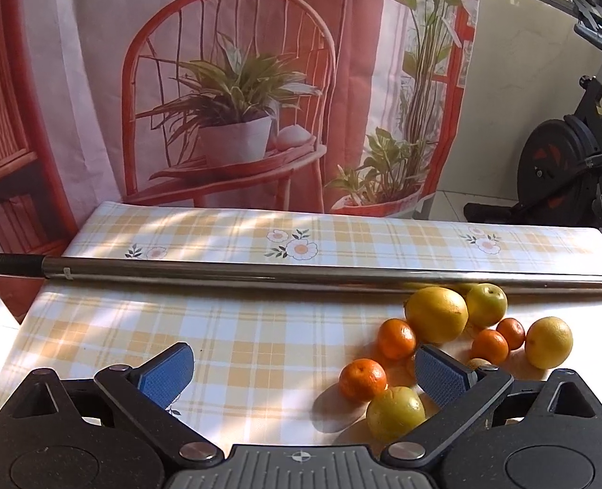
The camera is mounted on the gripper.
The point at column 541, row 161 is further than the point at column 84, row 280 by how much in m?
0.765m.
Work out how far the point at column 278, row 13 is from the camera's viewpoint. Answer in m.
0.507m.
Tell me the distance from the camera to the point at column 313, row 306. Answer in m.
0.364m.
